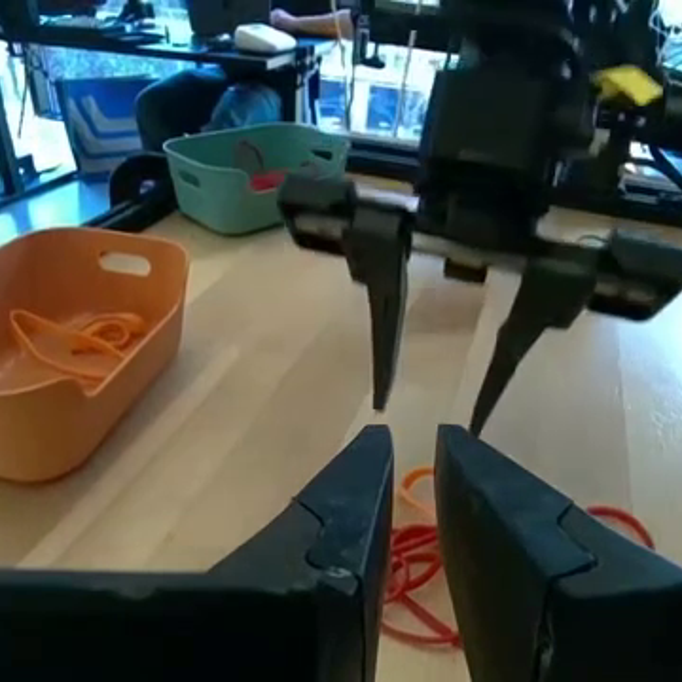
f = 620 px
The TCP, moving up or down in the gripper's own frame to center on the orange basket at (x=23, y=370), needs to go 7.1 cm down.
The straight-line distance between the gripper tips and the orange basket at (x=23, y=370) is 29.4 cm.
